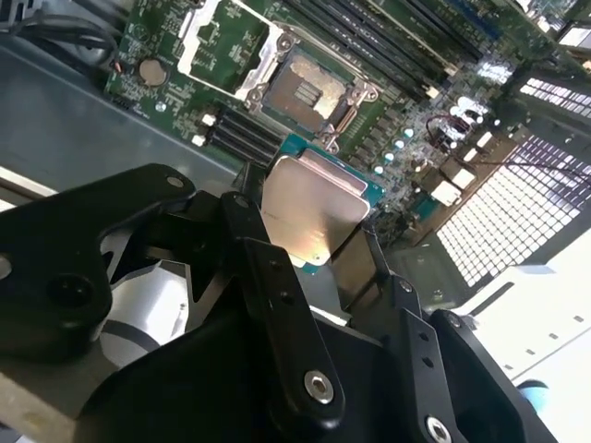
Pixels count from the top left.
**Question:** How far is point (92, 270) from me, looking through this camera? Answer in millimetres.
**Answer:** ~66 mm

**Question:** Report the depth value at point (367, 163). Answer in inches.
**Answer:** ~13 in

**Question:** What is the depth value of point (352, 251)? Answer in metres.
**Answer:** ~0.15 m

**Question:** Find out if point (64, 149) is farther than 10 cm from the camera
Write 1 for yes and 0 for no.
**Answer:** 1

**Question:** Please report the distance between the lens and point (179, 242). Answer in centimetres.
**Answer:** ~10 cm

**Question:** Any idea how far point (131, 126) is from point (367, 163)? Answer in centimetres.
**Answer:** ~20 cm

